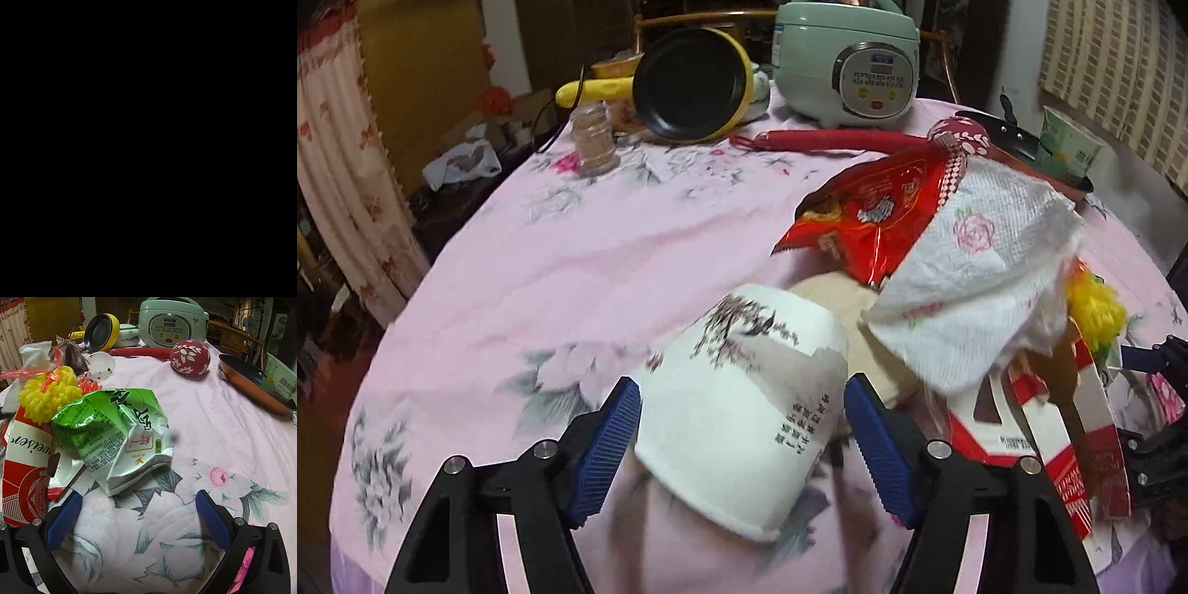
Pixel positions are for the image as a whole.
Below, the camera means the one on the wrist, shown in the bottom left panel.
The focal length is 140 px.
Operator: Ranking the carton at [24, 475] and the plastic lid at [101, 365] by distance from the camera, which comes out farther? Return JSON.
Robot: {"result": "plastic lid"}
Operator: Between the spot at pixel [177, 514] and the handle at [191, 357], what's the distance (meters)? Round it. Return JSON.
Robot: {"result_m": 0.25}
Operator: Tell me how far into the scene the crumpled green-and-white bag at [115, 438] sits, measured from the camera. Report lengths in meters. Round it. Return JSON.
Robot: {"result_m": 0.09}
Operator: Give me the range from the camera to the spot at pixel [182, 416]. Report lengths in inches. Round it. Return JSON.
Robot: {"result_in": 7}
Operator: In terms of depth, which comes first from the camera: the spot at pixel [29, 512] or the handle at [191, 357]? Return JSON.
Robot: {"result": "spot at pixel [29, 512]"}
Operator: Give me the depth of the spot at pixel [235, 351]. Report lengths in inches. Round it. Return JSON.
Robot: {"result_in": 28}
